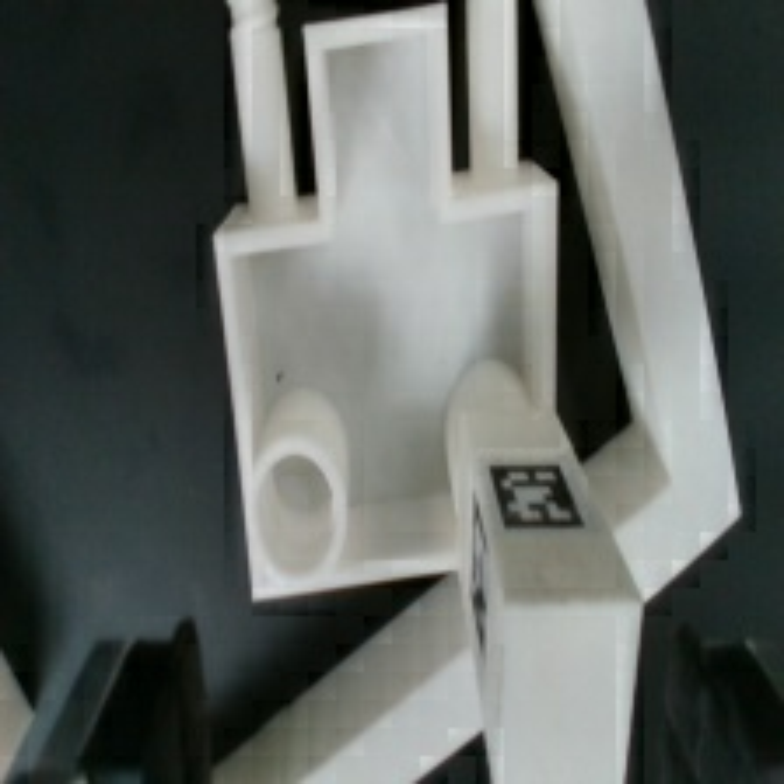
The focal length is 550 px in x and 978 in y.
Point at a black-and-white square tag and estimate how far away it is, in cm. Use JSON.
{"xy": [530, 495], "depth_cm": 14.7}
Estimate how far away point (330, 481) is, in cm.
18.1
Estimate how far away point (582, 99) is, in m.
0.16
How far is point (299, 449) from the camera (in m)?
0.18
